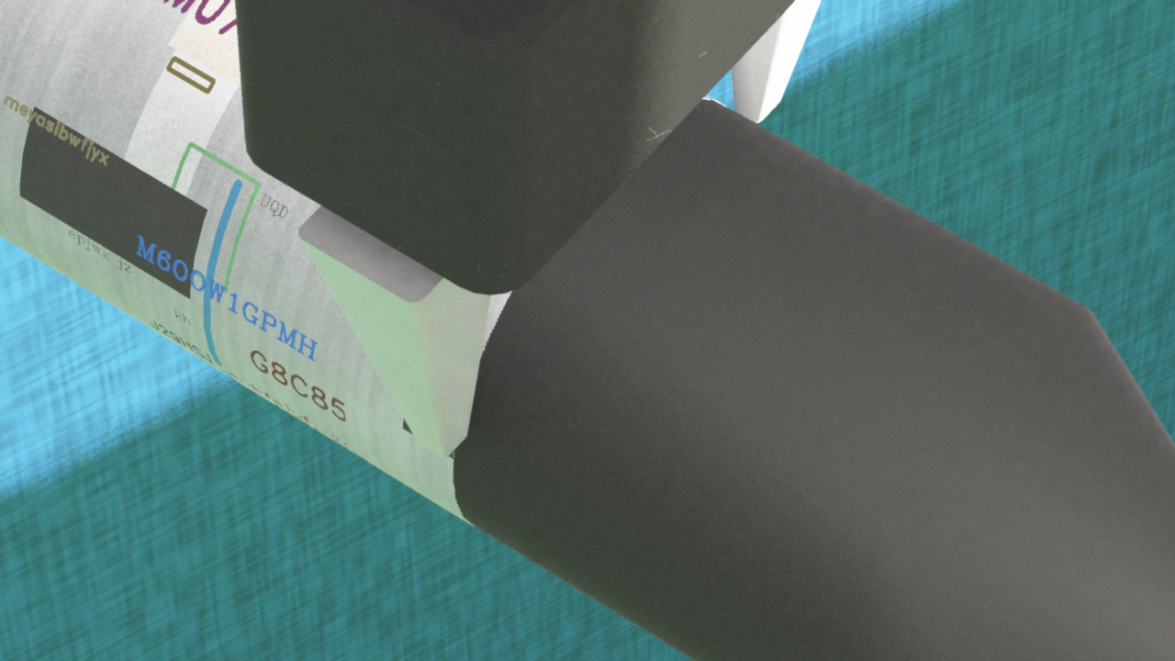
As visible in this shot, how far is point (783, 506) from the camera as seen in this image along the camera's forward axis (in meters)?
0.720

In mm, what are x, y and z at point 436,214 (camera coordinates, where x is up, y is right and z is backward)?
(18, -23, -658)

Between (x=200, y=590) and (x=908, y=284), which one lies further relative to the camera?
(x=200, y=590)

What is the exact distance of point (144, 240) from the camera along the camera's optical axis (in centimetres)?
77.5

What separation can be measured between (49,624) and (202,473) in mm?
70

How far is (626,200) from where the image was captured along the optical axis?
0.741 m

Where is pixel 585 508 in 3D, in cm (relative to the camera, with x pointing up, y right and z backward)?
(-3.0, 0.0, -74.1)

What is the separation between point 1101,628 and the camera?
71.8cm

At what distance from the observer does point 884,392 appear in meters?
0.719

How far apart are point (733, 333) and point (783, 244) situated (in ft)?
0.063

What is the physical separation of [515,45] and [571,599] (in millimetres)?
957

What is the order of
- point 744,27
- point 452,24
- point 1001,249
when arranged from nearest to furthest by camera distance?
point 452,24
point 744,27
point 1001,249

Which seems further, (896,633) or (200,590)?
(200,590)

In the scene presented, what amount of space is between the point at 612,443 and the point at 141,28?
4.59 inches

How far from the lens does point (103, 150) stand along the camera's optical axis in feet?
2.537

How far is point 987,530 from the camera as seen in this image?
0.715 meters

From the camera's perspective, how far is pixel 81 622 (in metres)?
1.402

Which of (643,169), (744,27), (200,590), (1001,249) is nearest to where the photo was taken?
(744,27)

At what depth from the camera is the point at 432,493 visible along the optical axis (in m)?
0.772

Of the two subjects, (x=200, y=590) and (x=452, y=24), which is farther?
(x=200, y=590)

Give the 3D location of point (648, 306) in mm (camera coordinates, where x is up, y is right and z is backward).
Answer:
(4, 10, -732)

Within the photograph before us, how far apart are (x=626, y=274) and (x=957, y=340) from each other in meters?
0.057

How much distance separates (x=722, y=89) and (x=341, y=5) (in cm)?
79.0
